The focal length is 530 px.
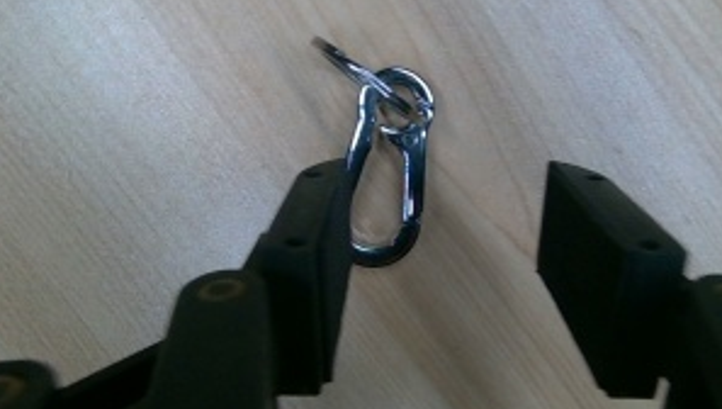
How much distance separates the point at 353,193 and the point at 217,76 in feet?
0.142

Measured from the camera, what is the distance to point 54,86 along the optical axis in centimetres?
13.1

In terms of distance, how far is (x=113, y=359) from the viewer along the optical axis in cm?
14.0

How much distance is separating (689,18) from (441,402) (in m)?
0.117

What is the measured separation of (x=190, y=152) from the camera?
5.20 inches

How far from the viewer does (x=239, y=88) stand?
0.426 ft

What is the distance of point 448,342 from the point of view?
0.137 meters

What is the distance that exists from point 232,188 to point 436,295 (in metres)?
0.058

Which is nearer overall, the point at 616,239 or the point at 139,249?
the point at 616,239

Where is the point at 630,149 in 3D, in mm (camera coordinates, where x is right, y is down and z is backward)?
(69, -14, -129)

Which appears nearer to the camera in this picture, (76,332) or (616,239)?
(616,239)

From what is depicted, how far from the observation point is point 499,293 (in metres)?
0.135

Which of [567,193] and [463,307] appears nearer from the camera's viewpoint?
[567,193]

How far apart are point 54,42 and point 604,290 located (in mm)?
132

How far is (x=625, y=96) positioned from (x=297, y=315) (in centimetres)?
10.1

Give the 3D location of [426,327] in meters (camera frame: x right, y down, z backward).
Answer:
(0.017, 0.032, -0.137)

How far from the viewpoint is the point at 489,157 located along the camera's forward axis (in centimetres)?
13.1

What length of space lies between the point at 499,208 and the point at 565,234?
41 millimetres

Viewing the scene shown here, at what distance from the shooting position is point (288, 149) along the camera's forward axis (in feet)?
0.432

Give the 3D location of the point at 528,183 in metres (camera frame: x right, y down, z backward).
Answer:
(0.043, -0.005, -0.131)

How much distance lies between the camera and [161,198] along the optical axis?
0.134m
